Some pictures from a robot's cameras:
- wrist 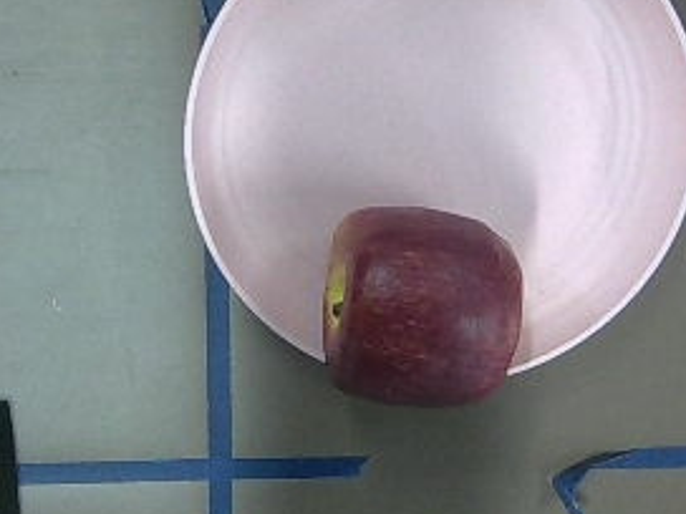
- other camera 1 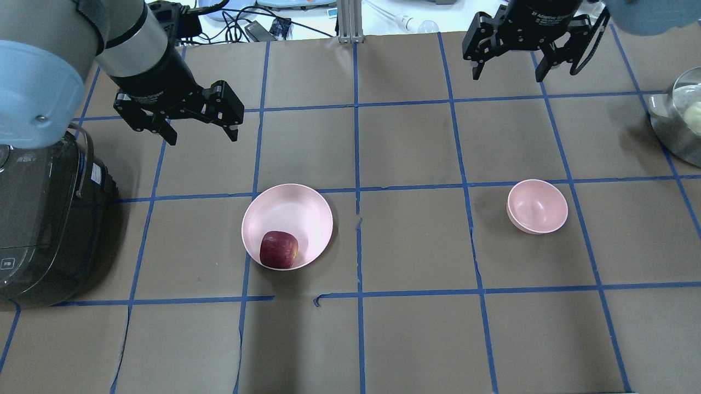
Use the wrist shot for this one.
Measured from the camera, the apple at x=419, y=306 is 413 mm away.
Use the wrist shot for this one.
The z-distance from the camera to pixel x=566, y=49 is 466 mm.
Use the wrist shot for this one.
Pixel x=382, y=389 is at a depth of 430 mm.
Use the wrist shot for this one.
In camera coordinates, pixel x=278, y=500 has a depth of 525 mm.
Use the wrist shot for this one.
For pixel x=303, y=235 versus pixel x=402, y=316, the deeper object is pixel x=303, y=235.
